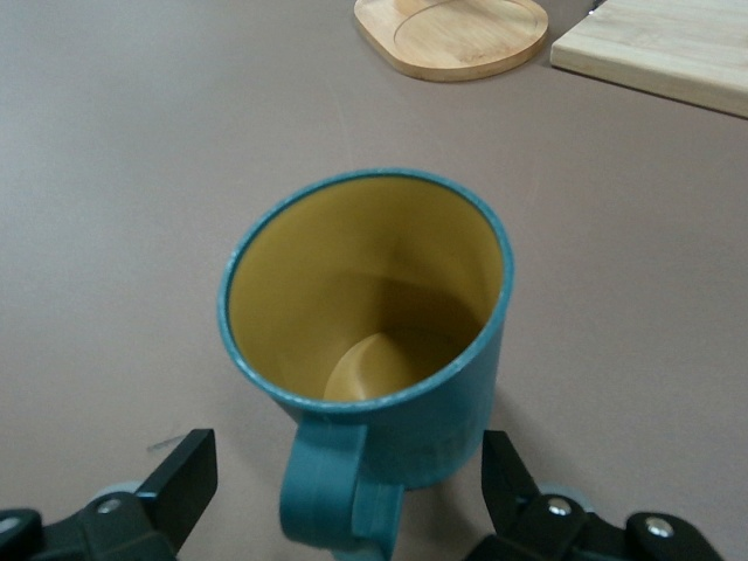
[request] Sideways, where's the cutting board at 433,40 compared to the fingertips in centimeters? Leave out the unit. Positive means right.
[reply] 5.7
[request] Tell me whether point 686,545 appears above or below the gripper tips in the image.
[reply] below
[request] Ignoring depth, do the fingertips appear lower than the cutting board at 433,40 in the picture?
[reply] yes
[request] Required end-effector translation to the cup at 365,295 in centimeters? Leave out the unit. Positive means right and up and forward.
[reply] (0.5, 5.5, 3.7)
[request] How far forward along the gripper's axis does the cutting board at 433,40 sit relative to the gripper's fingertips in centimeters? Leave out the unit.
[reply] 24.1
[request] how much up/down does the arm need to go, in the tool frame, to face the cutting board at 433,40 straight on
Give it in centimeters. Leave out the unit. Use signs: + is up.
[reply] 25.0
